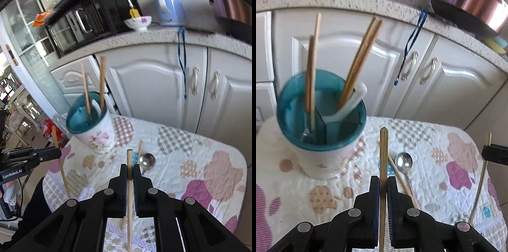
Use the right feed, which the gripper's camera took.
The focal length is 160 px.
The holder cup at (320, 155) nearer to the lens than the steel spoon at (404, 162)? yep
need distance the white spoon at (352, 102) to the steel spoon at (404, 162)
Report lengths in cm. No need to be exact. 16 centimeters
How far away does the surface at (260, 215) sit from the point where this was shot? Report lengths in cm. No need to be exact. 18 centimeters
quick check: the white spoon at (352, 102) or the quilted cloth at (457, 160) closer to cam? the white spoon
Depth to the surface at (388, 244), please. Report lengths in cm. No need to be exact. 21 centimeters
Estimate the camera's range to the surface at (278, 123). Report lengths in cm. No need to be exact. 17 centimeters
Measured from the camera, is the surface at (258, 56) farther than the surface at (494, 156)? yep
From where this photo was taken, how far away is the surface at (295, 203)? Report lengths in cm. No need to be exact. 22 centimeters
